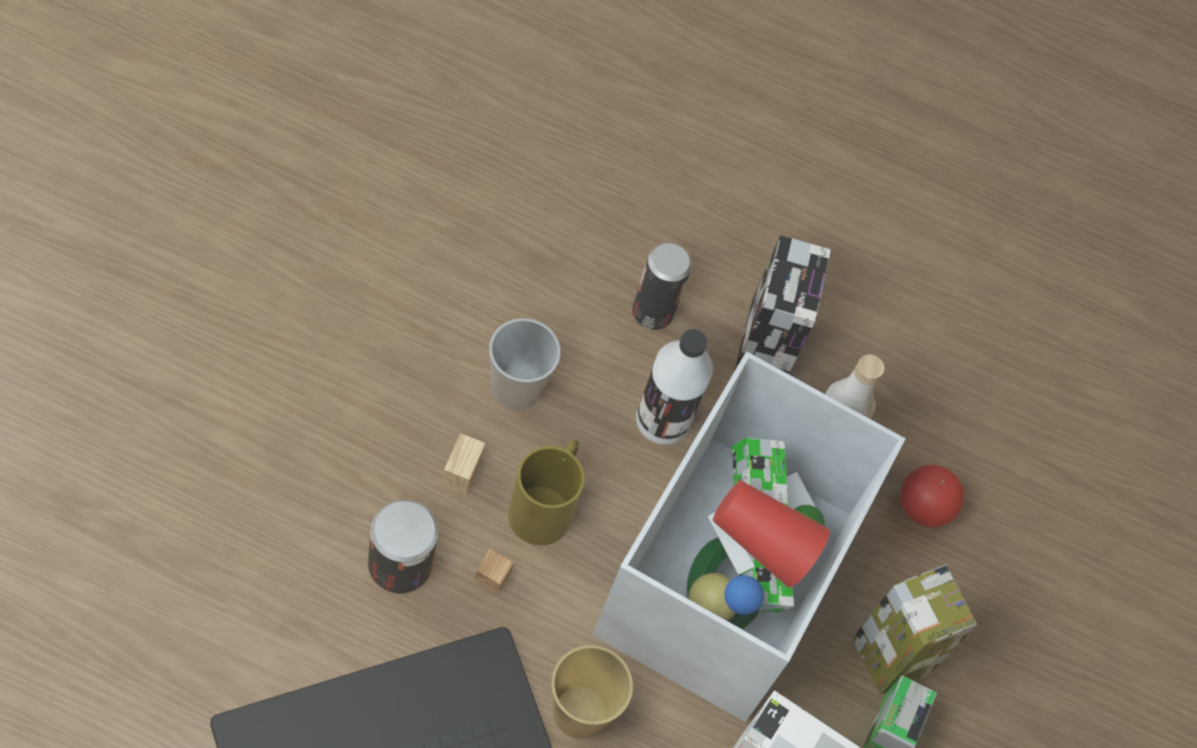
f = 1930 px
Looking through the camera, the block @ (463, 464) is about 7.4 feet away.
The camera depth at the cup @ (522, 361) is 7.7 feet.
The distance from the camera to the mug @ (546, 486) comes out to 7.5 feet.
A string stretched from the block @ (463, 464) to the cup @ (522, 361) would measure 0.6 feet.
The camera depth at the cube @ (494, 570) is 7.2 feet.
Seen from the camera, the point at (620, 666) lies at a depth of 6.9 feet.
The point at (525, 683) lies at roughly 7.1 feet from the camera.
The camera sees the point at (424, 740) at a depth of 7.0 feet.
